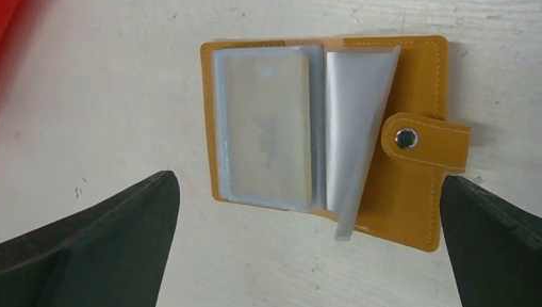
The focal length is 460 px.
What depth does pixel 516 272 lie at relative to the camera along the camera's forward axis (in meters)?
0.090

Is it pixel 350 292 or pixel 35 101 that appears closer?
pixel 350 292

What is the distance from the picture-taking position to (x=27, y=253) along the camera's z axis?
0.086 metres

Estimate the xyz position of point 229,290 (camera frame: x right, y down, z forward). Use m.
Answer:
(-0.028, 0.095, 0.333)

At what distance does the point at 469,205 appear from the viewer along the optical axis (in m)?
0.118

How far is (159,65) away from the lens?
325mm

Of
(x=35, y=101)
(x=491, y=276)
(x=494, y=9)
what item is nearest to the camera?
(x=491, y=276)

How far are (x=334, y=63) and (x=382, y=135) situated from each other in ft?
0.170

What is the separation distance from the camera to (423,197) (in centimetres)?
22.9

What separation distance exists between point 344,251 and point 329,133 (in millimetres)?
76

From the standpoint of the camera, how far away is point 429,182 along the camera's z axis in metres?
0.225

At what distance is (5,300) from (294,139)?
202mm

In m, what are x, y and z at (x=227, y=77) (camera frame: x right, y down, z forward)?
(-0.025, -0.046, 0.280)

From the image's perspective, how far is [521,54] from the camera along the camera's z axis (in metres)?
0.207

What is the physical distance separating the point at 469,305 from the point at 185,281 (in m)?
0.266

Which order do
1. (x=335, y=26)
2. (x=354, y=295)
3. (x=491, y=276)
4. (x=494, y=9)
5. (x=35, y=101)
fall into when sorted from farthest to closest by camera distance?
(x=35, y=101) → (x=354, y=295) → (x=335, y=26) → (x=494, y=9) → (x=491, y=276)

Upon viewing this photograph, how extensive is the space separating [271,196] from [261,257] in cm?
5.4

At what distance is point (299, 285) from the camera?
301 mm

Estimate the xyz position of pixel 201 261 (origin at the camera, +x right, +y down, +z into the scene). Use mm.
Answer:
(-48, 77, 341)

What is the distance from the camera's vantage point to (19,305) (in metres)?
0.074

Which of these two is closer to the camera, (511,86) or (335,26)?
(511,86)

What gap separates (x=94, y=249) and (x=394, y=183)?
0.558 feet

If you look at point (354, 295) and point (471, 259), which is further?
point (354, 295)
